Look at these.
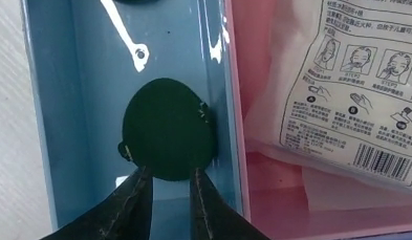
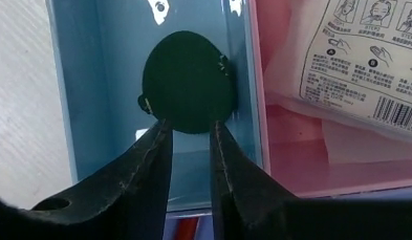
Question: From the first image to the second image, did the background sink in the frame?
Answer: no

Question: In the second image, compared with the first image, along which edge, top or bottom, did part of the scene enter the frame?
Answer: bottom

